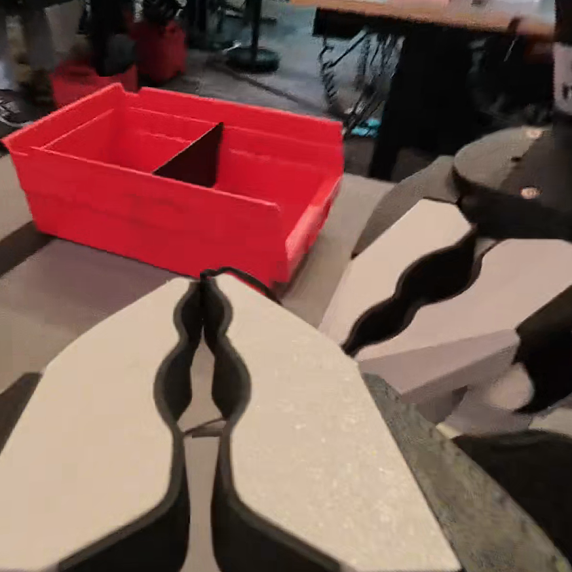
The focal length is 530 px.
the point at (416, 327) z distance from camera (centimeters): 16
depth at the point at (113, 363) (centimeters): 9
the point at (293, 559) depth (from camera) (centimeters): 6
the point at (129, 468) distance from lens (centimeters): 7
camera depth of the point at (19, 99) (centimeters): 272
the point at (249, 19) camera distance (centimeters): 481
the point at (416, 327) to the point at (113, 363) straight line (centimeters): 10
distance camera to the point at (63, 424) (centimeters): 8
